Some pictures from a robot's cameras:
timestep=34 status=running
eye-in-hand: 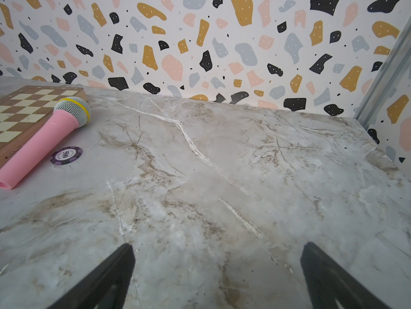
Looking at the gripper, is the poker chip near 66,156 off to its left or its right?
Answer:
Left.
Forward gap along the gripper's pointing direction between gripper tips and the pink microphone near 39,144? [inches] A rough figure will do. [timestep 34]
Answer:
About 6 inches.
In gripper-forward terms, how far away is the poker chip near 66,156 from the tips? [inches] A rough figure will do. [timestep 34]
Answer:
About 7 inches.
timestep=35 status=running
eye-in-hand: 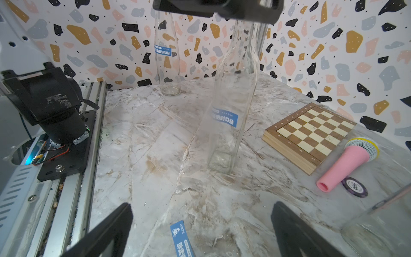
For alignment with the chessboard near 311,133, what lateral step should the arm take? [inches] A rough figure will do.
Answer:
Right: 10 inches.
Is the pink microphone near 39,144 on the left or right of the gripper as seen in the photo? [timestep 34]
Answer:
Left.
